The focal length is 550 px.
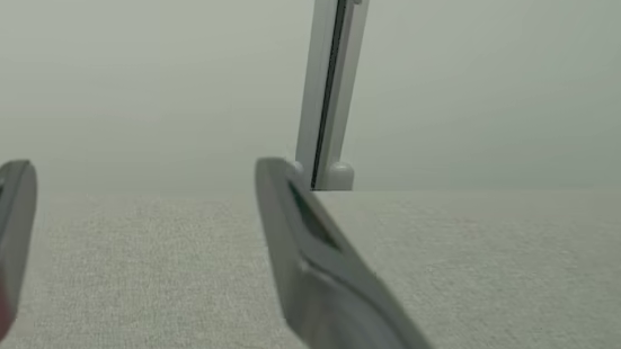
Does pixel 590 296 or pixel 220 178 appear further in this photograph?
pixel 220 178

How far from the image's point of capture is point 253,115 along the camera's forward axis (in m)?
0.798

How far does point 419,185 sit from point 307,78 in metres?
0.257

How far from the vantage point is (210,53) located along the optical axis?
73.9 centimetres

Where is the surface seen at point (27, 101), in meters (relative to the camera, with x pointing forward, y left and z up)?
(0.695, 0.384, 0.099)

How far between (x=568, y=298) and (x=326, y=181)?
0.491 meters

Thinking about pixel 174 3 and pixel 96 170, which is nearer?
pixel 174 3

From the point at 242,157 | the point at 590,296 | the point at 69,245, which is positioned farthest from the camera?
the point at 242,157

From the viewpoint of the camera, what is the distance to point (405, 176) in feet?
2.982

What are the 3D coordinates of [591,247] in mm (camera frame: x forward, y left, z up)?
(480, -205, -53)

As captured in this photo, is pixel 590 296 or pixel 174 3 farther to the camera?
pixel 174 3

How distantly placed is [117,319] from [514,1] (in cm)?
71.0

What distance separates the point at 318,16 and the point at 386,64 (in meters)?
0.123

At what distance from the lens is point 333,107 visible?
2.732ft

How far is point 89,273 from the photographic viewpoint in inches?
13.83

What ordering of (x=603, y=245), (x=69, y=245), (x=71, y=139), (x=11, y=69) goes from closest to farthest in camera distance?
(x=69, y=245)
(x=603, y=245)
(x=11, y=69)
(x=71, y=139)

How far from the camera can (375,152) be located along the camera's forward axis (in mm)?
878

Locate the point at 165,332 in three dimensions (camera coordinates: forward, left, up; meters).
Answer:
(0.315, 0.082, -0.092)

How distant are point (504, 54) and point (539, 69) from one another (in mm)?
60

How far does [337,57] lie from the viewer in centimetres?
80.5

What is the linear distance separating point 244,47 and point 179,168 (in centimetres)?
20.2

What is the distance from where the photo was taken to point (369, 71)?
815 mm

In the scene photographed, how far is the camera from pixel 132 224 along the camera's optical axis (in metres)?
0.420
